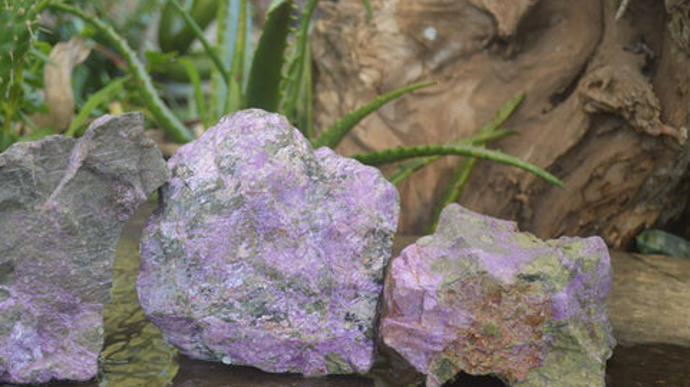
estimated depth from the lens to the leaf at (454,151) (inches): 28
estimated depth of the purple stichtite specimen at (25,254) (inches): 22
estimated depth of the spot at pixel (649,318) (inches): 25
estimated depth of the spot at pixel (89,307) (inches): 23
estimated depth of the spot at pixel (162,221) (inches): 23
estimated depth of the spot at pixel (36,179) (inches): 22
